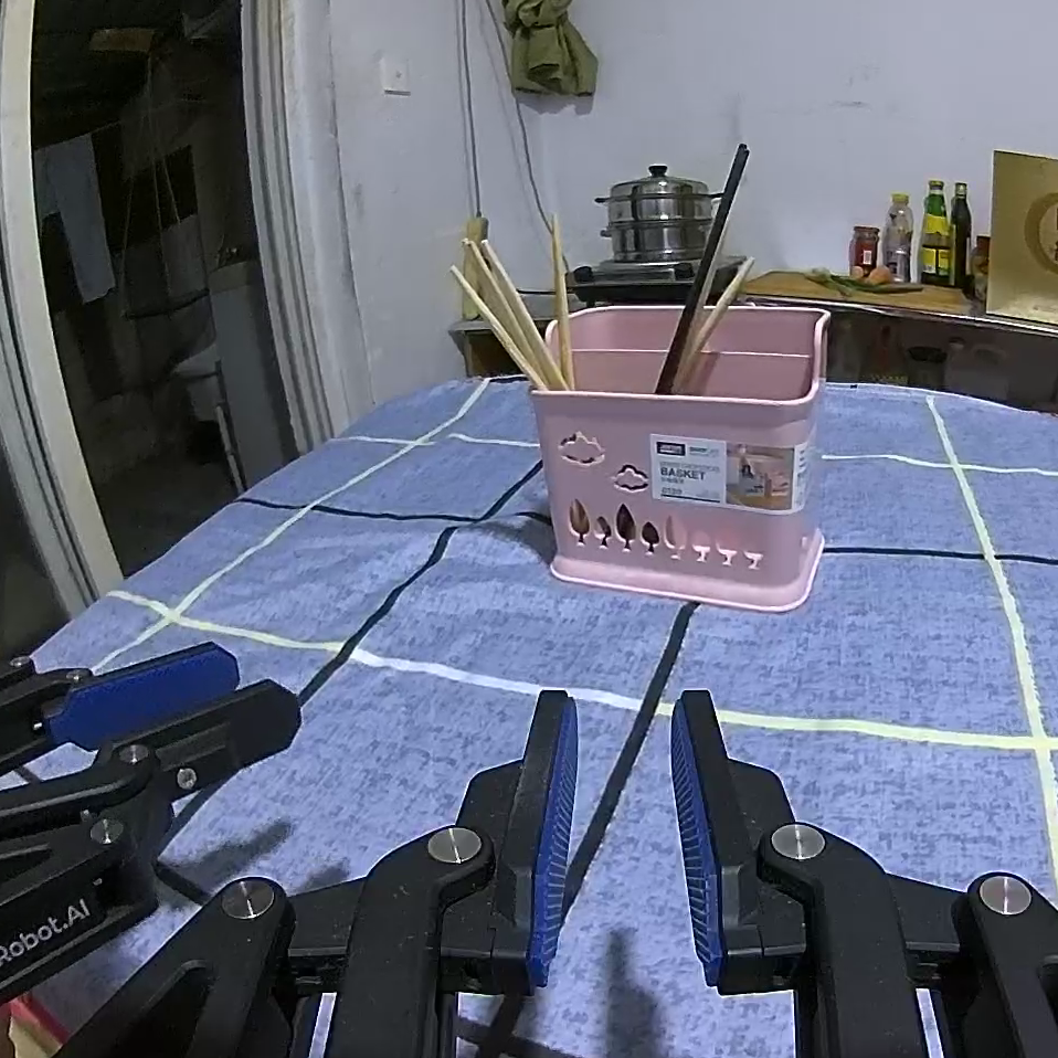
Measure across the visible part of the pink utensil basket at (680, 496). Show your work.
True size ≈ 14.3 cm
Edge pixels: (542, 453), (818, 459)
Size in pixels = √((818 - 542)² + (459 - 453)²) = 276 px
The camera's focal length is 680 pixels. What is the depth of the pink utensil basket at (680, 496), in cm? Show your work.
Distance = focal length × true size / size in pixels = 680 × 14.3 / 276 = 35.2 cm
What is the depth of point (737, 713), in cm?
27.5
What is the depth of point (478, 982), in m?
0.064
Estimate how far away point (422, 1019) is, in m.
0.051
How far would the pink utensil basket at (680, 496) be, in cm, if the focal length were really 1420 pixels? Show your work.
Distance = focal length × true size / size in pixels = 1420 × 14.3 / 276 = 73.6 cm
